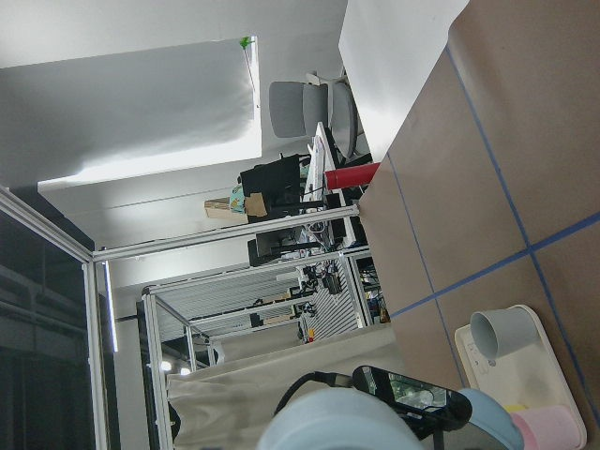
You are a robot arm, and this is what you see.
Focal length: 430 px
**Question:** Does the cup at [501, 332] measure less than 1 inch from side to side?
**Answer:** No.

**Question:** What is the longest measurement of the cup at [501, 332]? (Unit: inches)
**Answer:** About 3.8 inches.

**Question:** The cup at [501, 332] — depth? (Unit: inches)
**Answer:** About 25.9 inches.

